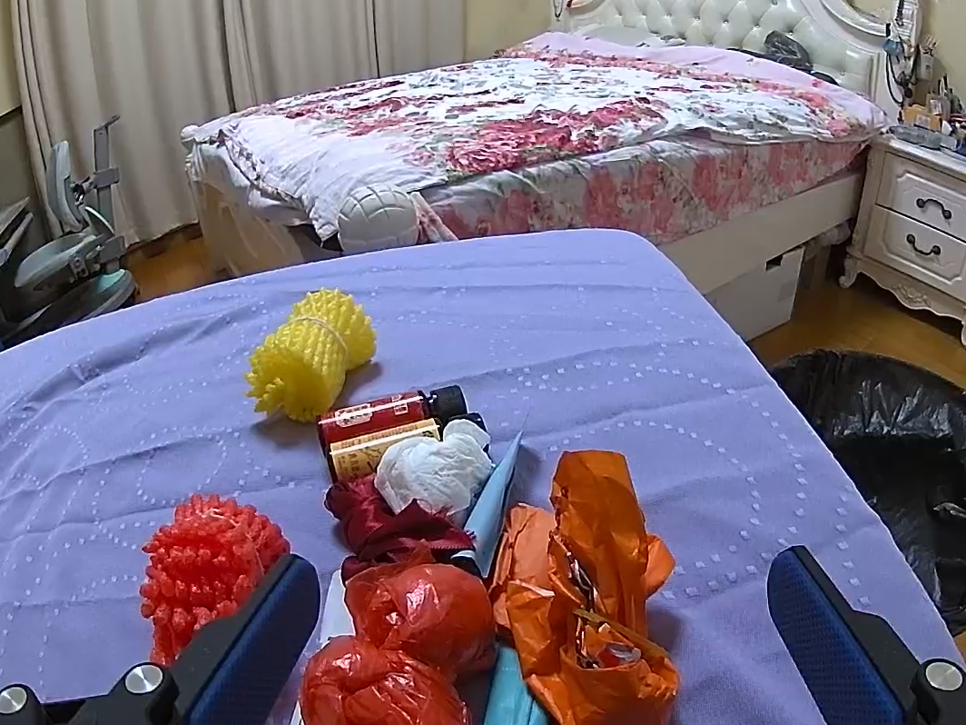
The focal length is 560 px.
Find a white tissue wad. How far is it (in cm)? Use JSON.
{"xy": [435, 472], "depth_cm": 19.6}
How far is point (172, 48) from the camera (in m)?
1.781
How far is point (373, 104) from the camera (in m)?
1.150
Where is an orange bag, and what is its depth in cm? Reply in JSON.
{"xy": [598, 613], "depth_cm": 14.5}
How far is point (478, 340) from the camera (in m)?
0.328
